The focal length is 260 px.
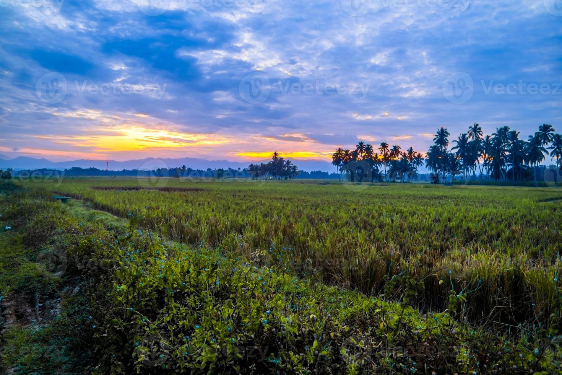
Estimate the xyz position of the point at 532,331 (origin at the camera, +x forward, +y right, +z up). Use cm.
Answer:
(272, 258, -148)

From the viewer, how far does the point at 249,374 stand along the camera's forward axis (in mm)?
2070

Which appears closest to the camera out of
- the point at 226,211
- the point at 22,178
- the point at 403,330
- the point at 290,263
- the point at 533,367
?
the point at 533,367

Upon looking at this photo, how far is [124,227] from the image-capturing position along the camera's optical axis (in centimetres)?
734

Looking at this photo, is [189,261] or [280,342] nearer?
[280,342]

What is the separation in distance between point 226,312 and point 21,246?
6937 millimetres

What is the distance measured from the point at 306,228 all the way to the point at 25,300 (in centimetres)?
518

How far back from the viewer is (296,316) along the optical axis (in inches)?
98.7

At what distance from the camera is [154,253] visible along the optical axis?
4.13m

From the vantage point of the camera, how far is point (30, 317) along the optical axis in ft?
11.4

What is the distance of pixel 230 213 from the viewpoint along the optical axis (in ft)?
30.6

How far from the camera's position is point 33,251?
19.2 feet

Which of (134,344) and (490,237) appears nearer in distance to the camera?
(134,344)

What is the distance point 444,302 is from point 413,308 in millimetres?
467

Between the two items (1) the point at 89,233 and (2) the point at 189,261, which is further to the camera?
(1) the point at 89,233

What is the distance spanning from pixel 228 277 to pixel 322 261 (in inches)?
72.5

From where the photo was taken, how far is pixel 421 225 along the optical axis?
721cm

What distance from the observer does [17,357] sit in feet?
8.71

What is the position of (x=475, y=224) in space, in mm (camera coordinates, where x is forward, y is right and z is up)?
(7316, 5359, -1030)

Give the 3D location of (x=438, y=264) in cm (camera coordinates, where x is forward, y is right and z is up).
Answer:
(392, 233, -113)

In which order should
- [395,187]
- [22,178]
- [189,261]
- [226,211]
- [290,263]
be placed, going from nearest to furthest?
[189,261], [290,263], [226,211], [395,187], [22,178]

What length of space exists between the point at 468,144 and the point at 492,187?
37.8 meters

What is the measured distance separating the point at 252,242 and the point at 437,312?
11.7ft
